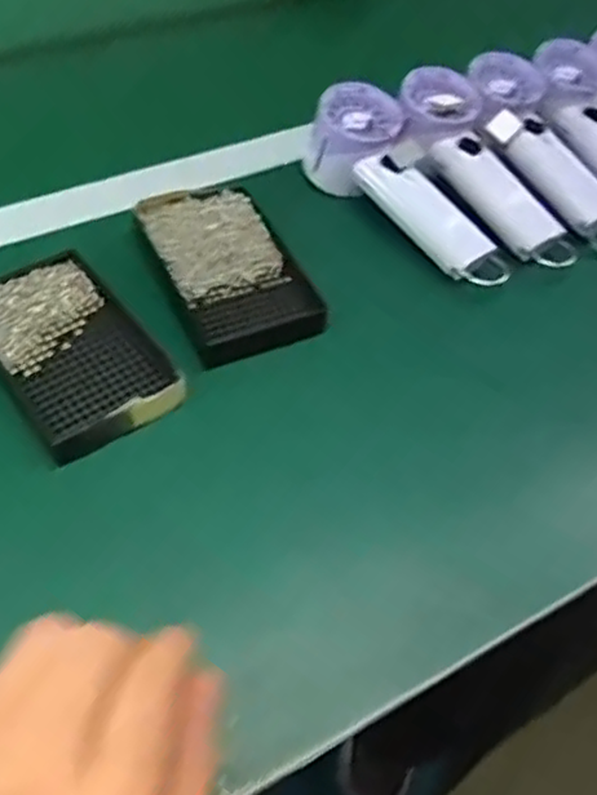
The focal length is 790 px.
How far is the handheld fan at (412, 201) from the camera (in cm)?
60.8
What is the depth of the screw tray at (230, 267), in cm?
55.2
